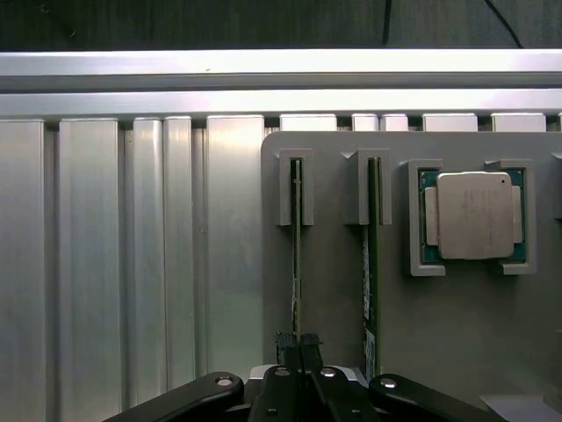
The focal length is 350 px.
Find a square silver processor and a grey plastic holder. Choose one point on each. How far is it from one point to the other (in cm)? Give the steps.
Square silver processor: pixel (472, 204), depth ≈ 16.9 cm
Grey plastic holder: pixel (356, 214), depth ≈ 16.4 cm
Difference across the image ≈ 5.9 cm
Depth difference = 16.9 - 16.4 = 0.5 cm
Distance = sqrt(difference across the image^2 + depth difference^2) = sqrt(5.9^2 + 0.5^2) = 5.9 cm
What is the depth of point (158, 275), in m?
0.185
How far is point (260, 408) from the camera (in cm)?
8.6
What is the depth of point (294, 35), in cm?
104.6
